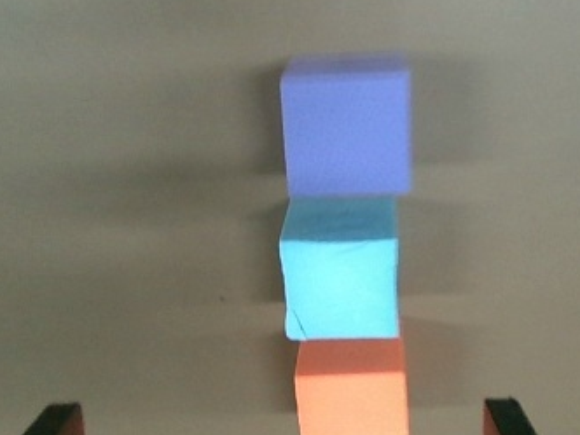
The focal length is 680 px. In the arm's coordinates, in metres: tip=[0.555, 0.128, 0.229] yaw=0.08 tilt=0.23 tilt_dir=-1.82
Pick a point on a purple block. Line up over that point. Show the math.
Purple block: at (346, 126)
Going straight down, the gripper lands at: (330, 170)
Offset right in the picture ≈ 0.008 m
Offset up in the picture ≈ 0.021 m
Picture right, in the arm's axes = (cos(yaw), sin(yaw)) = (cos(0.08), sin(0.08)) = (0.997, 0.080)
Picture up, in the arm's axes = (-sin(yaw), cos(yaw)) = (-0.080, 0.997)
Move = offset right × picture right + offset up × picture up = 0.008 × (0.997, 0.080) + 0.021 × (-0.080, 0.997) = (0.006, 0.022) m
Target = tip + move = (0.555, 0.128) + (0.006, 0.022) = (0.561, 0.150) m
Distance to move = √(0.006² + 0.022²) = 0.023 m
Lined up to begin with (within 0.02 m)? 0.023 ≥ 0.02, so no
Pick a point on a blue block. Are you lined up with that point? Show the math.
Blue block: at (341, 264)
Going straight down, the gripper lands at: (330, 170)
Offset right in the picture ≈ 0.005 m
Offset up in the picture ≈ -0.053 m
Picture right, in the arm's axes = (cos(yaw), sin(yaw)) = (cos(0.08), sin(0.08)) = (0.997, 0.080)
Picture up, in the arm's axes = (-sin(yaw), cos(yaw)) = (-0.080, 0.997)
Move = offset right × picture right + offset up × picture up = 0.005 × (0.997, 0.080) + (-0.053) × (-0.080, 0.997) = (0.009, -0.052) m
Target = tip + move = (0.555, 0.128) + (0.009, -0.052) = (0.564, 0.076) m
Distance to move = √(0.009² + (-0.052)²) = 0.053 m
Lined up (within 0.02 m)? 0.053 ≥ 0.02, so no
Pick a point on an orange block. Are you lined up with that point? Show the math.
Orange block: at (355, 399)
Going straight down, the gripper lands at: (330, 170)
Offset right in the picture ≈ 0.013 m
Offset up in the picture ≈ -0.137 m
Picture right, in the arm's axes = (cos(yaw), sin(yaw)) = (cos(0.08), sin(0.08)) = (0.997, 0.080)
Picture up, in the arm's axes = (-sin(yaw), cos(yaw)) = (-0.080, 0.997)
Move = offset right × picture right + offset up × picture up = 0.013 × (0.997, 0.080) + (-0.137) × (-0.080, 0.997) = (0.024, -0.136) m
Target = tip + move = (0.555, 0.128) + (0.024, -0.136) = (0.579, -0.008) m
Distance to move = √(0.024² + (-0.136)²) = 0.138 m
Lined up (within 0.02 m)? 0.138 ≥ 0.02, so no
